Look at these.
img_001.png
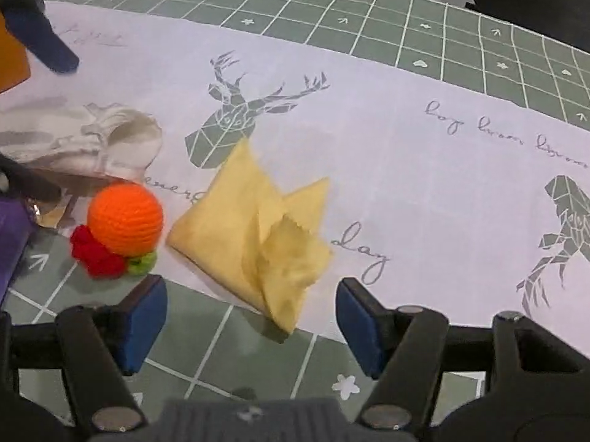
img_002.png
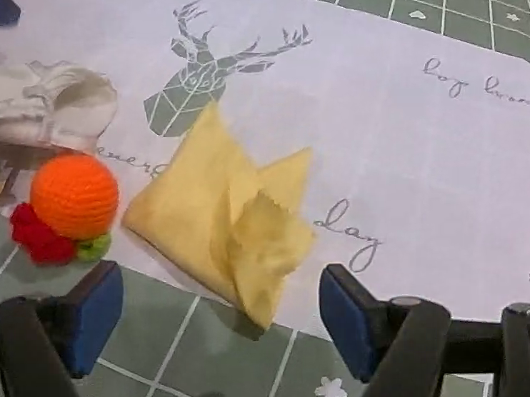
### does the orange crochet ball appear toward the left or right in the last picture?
left

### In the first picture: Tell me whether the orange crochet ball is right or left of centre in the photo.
left

